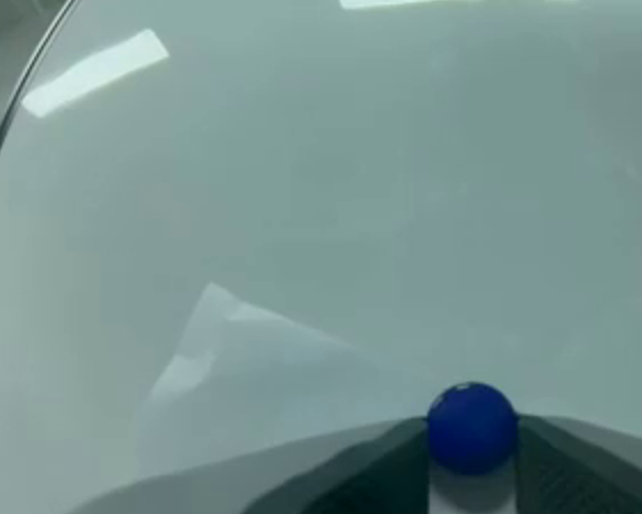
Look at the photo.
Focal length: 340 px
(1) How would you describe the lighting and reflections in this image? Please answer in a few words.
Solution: Greenish cast with bright glossy reflections
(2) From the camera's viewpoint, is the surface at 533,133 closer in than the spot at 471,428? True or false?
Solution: false
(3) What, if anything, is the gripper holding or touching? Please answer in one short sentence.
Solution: The gripper appears to be holding a round, dark blue object between its dark fingers.
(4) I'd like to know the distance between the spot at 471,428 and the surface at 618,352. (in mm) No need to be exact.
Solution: about 60 millimeters
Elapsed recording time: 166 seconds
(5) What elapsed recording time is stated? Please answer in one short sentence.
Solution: The stated elapsed recording time is 166 seconds.
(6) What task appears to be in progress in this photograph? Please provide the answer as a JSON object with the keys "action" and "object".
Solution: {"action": "grasping or moving", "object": "round blue object"}
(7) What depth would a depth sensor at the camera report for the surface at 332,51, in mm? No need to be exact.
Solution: about 160 millimeters
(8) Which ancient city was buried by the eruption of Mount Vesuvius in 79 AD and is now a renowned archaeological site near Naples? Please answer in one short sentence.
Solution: The city was Pompeii.
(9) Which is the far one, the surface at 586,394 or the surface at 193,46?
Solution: the surface at 193,46
